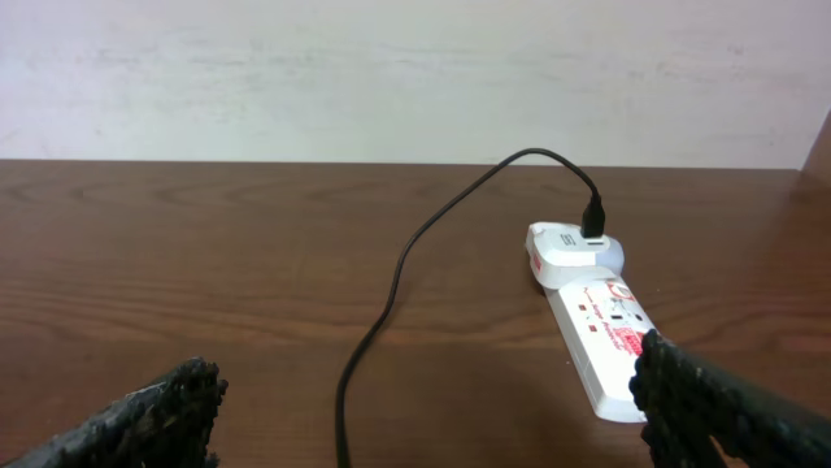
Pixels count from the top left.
If this photo were printed on thin paper, held up to a light and viewed from the back, on which side would the socket near (592,319) be: right or left?
A. right
B. left
Answer: B
Stitching this image onto the right end of a panorama, would the charger near (592,217) sit nearer the stitch line than the far edge?
A. no
B. yes
Answer: A
In a y-up frame laid over the photo, is the y component of the offset vector from the charger near (592,217) toward the socket near (592,319) negative or positive?
A. negative
B. positive
Answer: A
